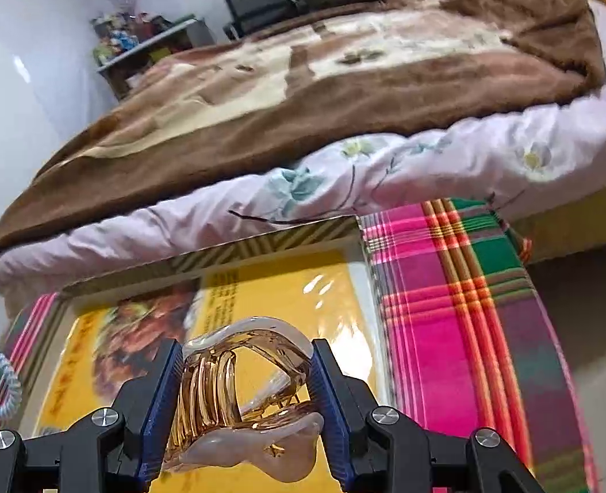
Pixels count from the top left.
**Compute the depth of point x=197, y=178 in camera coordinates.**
~57.1 cm.

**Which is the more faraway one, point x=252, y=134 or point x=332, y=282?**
Point x=252, y=134.

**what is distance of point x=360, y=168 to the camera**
~46.8 cm.

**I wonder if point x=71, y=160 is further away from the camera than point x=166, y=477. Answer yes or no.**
Yes.

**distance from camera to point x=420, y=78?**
~67.0 cm.

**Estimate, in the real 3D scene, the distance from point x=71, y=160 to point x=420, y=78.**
~84.1 cm.

